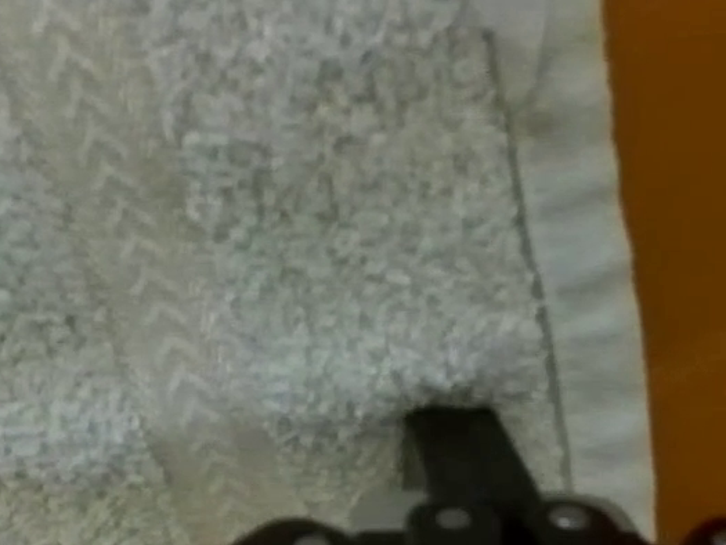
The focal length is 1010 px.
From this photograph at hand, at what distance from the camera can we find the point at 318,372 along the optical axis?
16.3cm

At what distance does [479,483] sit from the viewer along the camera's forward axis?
0.14 m

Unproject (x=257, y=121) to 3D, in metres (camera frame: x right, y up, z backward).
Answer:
(-0.015, 0.021, -0.146)

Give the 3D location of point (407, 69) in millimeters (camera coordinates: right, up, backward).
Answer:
(6, 28, -146)

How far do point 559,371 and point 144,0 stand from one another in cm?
8.7

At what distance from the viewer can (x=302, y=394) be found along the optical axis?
0.16 m

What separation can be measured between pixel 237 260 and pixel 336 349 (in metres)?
0.02

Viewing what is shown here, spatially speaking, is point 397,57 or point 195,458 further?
point 195,458

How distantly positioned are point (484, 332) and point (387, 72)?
0.04m

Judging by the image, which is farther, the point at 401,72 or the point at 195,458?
the point at 195,458

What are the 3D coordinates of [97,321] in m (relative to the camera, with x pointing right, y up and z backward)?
(-0.042, -0.008, -0.156)

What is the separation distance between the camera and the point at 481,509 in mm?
130

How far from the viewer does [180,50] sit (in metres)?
0.14

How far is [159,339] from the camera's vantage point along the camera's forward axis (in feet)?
0.52

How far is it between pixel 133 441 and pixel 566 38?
91 millimetres

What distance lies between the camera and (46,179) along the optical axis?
0.15 meters

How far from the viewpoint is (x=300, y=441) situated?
16.8 centimetres

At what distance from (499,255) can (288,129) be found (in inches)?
1.52

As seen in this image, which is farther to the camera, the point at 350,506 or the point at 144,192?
the point at 350,506

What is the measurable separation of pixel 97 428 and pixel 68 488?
13 millimetres

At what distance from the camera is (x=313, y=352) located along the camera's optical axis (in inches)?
6.36
